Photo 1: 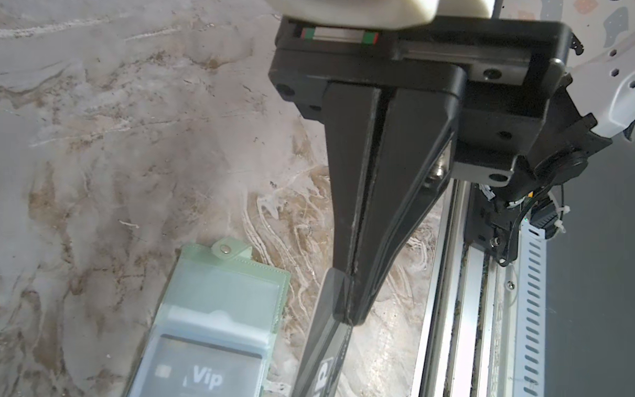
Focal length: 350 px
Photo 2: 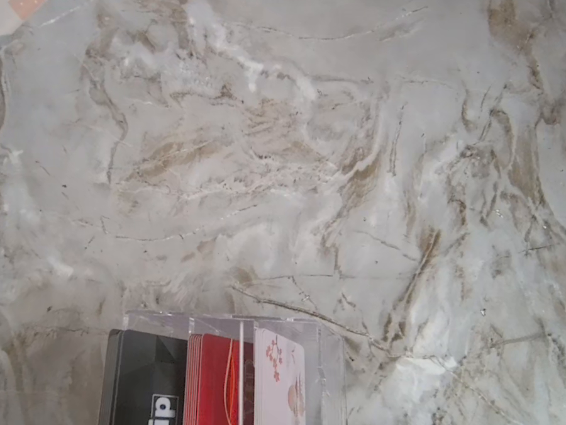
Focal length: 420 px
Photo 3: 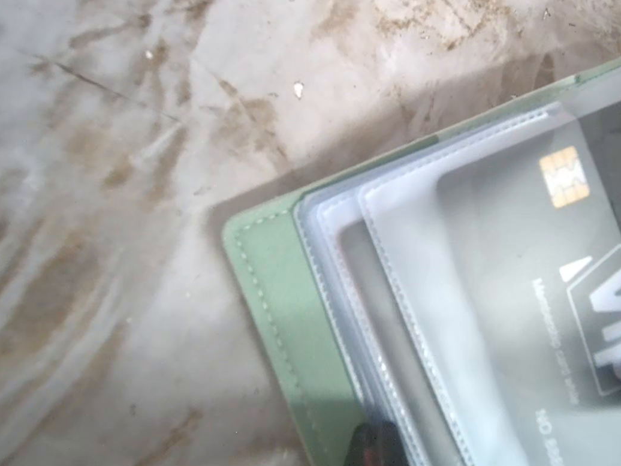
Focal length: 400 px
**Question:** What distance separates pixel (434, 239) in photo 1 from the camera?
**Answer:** Pixel (434, 239) in photo 1 is at a depth of 41.8 cm.

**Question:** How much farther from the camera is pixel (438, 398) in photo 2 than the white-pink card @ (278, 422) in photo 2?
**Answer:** The depth of pixel (438, 398) in photo 2 exceeds that of the white-pink card @ (278, 422) in photo 2 by 4.5 cm.

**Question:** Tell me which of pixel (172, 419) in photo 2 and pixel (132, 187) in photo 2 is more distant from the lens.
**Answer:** Of the pair pixel (172, 419) in photo 2 and pixel (132, 187) in photo 2, the one farther out is pixel (132, 187) in photo 2.

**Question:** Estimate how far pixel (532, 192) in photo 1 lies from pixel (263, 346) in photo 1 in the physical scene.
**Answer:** The distance of pixel (263, 346) in photo 1 from pixel (532, 192) in photo 1 is about 36.6 cm.

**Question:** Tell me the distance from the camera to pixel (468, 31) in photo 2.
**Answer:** The distance from the camera to pixel (468, 31) in photo 2 is 35.8 cm.

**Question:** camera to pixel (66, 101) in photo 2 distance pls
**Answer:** As far as I can tell, pixel (66, 101) in photo 2 is 33.6 cm from the camera.

